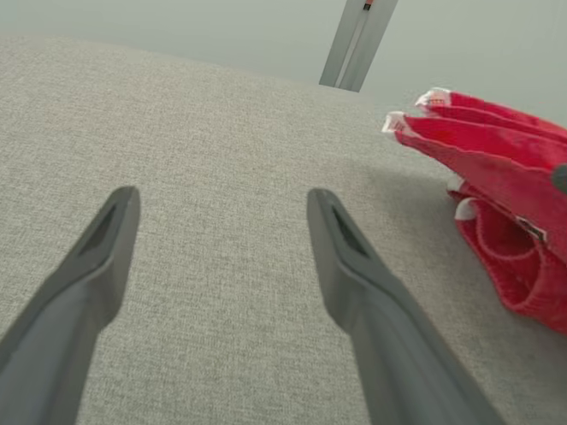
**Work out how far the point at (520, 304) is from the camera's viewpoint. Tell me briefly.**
The range from the camera to the point at (520, 304) is 0.251 metres.

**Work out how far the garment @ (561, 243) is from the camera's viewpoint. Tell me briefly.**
The range from the camera to the garment @ (561, 243) is 0.216 metres.

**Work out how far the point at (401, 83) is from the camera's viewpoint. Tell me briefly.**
The range from the camera to the point at (401, 83) is 0.807 metres.

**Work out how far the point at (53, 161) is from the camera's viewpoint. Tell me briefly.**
The range from the camera to the point at (53, 161) is 0.250 metres.

